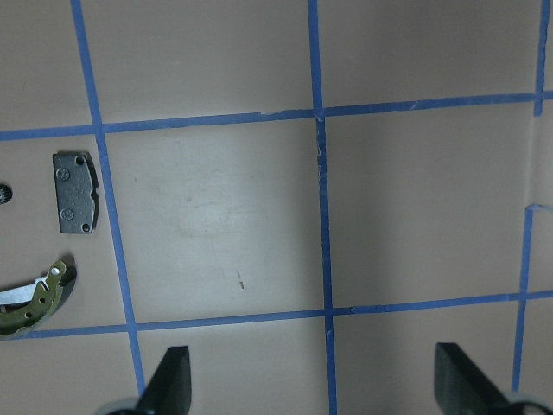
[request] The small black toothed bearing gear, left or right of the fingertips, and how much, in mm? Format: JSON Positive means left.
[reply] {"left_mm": 315}
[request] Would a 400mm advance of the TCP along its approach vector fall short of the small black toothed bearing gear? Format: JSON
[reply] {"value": false}
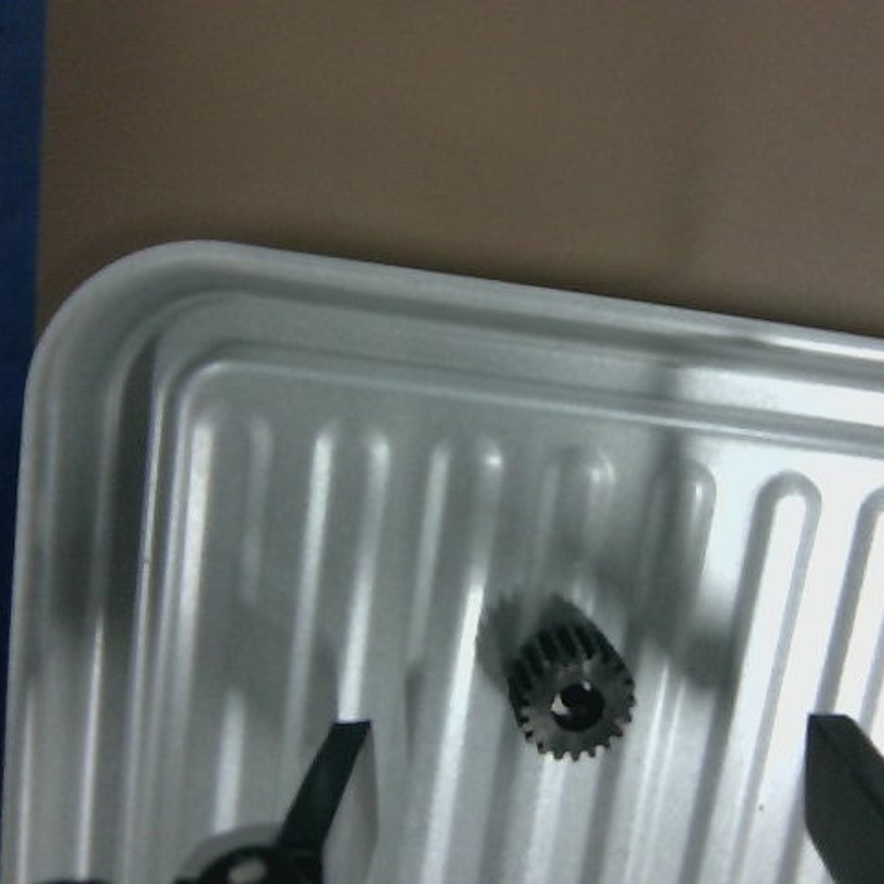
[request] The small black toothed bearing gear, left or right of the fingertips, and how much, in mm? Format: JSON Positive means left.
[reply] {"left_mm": 3}
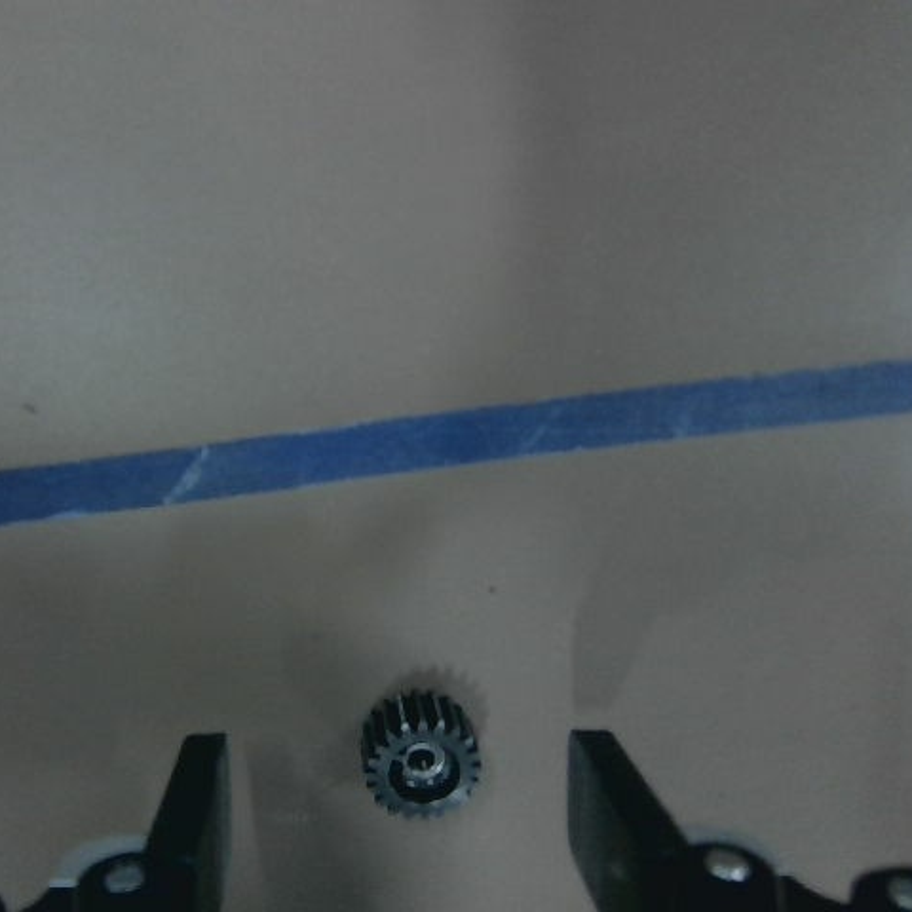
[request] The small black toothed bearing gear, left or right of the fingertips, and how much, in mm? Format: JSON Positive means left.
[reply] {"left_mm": -5}
